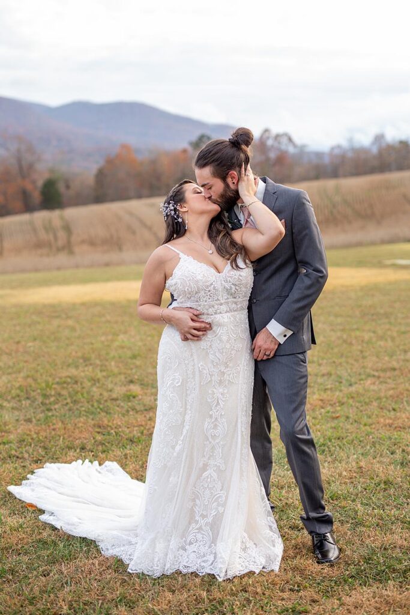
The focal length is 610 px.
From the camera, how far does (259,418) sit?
13.7ft

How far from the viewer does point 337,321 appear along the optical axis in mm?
12844

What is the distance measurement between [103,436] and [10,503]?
5.24 feet

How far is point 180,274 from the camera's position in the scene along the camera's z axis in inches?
153

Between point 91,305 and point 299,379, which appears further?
point 91,305

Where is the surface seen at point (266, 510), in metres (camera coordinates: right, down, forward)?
(0.40, 1.32, 3.98)

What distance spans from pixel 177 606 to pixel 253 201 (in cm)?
239

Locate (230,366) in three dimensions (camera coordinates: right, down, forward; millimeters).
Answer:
(162, 377, 3918)

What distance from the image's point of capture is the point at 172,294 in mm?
4102

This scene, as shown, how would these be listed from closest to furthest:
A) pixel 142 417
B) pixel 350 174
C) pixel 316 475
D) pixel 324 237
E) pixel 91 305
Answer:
pixel 316 475 < pixel 142 417 < pixel 91 305 < pixel 324 237 < pixel 350 174

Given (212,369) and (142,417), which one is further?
(142,417)

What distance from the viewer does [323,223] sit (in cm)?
4734

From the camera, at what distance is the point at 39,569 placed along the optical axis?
3889 mm

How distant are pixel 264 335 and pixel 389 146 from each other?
73977mm

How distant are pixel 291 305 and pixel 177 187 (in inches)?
42.7

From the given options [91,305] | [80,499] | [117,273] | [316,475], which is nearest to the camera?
[316,475]

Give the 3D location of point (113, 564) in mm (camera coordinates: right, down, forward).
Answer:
(-589, 1649, 3900)

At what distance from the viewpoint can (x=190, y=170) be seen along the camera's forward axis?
3908 mm

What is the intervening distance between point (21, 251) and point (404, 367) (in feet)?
125

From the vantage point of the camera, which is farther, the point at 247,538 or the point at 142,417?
the point at 142,417

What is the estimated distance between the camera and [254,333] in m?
4.00

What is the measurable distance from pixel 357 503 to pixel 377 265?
20311mm

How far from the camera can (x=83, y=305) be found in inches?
651
